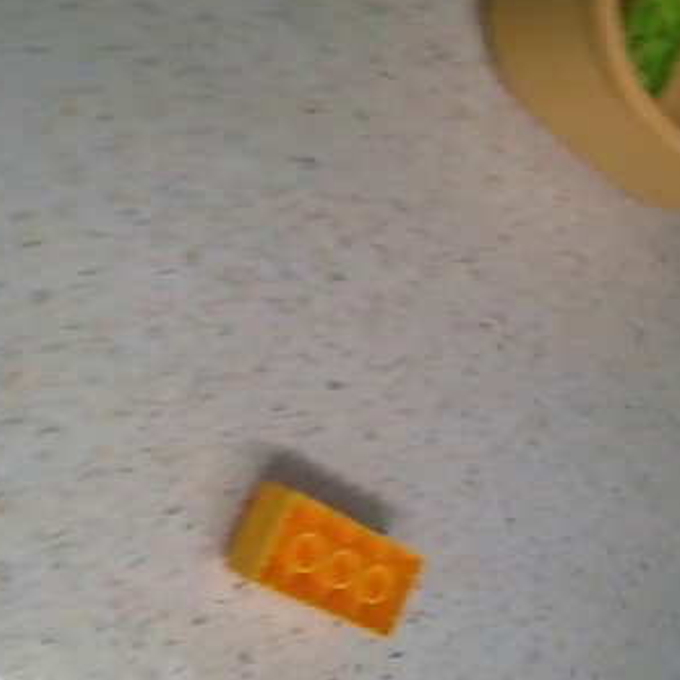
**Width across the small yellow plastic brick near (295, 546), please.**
3.0 centimetres.

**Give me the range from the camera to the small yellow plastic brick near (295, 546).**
28.1 centimetres.

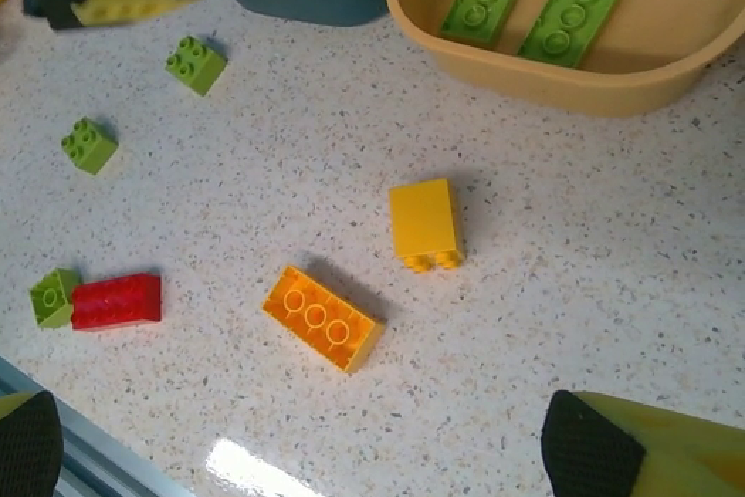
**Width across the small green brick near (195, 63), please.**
3.6 centimetres.

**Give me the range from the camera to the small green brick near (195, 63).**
40.1 centimetres.

